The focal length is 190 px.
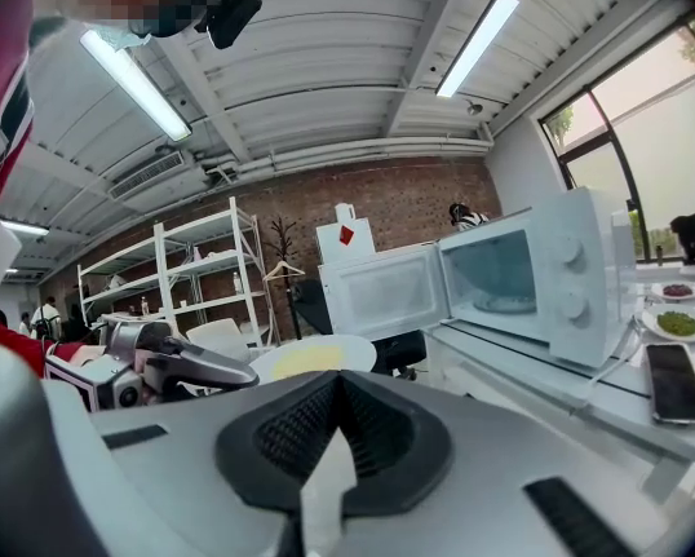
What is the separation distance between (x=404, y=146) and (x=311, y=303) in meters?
2.142

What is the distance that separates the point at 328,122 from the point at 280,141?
0.610m

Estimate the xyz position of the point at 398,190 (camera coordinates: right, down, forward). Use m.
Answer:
(0.647, -1.104, 2.274)

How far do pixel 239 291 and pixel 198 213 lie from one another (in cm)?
143.7

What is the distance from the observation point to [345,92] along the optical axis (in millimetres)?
1416

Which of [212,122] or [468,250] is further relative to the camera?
[212,122]

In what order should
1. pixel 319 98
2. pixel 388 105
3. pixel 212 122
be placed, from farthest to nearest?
pixel 388 105 → pixel 319 98 → pixel 212 122

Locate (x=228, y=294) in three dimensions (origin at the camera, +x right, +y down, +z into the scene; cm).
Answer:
(-142.3, 19.5, 209.6)

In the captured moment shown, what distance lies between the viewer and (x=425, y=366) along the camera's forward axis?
1.506m

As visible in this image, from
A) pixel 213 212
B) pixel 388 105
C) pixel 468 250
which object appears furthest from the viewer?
pixel 213 212

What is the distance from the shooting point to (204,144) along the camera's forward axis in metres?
1.513

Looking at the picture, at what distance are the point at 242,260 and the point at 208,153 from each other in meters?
1.433

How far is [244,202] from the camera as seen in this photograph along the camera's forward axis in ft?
6.992

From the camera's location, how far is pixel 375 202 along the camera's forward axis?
225.2 cm

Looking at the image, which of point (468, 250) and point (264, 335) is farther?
point (264, 335)

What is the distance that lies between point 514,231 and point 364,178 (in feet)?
7.540

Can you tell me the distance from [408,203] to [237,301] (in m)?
2.406

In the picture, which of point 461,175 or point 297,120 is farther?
point 461,175

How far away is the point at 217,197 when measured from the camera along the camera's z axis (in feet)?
6.862

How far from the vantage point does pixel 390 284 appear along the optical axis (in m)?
0.505

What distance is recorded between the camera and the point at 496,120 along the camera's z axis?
181.9cm

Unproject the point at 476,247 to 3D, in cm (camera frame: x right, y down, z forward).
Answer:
(38.1, -8.9, 51.2)

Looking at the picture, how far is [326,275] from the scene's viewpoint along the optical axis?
0.495 meters
